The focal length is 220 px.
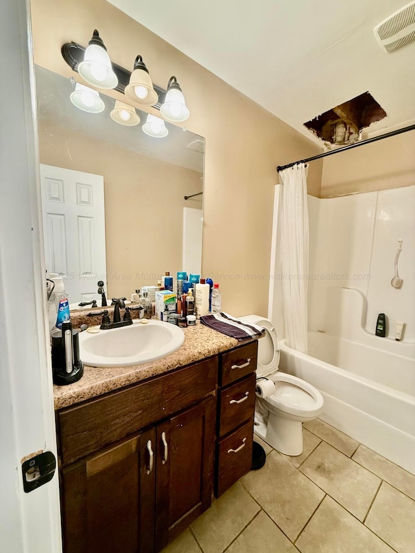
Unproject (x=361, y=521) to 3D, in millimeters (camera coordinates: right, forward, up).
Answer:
(760, 1083, -1210)

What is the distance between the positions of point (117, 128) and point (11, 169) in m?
1.03

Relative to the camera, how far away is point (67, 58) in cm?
95

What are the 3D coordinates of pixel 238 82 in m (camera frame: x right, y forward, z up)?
(0.21, 1.47, 1.30)

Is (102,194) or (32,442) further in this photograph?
(102,194)

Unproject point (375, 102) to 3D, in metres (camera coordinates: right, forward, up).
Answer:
(1.30, 1.70, 1.35)

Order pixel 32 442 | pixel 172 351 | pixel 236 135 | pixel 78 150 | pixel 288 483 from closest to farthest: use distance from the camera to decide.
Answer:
pixel 32 442 < pixel 172 351 < pixel 78 150 < pixel 288 483 < pixel 236 135

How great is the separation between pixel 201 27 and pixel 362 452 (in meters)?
2.71

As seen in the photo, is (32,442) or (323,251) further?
(323,251)

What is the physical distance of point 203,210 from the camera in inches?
57.4

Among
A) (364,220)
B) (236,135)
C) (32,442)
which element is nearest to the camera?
(32,442)

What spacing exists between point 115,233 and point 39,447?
96 cm

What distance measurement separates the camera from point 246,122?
1.61 meters

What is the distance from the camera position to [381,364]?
77.2 inches

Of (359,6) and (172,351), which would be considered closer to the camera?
(172,351)

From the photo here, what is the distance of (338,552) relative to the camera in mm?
968

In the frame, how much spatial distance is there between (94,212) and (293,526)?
1.80 m

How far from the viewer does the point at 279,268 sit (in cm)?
196

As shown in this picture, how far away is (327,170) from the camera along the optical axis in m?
2.39

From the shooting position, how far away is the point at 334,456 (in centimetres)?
143

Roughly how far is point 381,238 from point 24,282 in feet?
8.43

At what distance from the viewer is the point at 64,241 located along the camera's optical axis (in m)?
1.01

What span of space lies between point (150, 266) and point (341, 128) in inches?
84.7
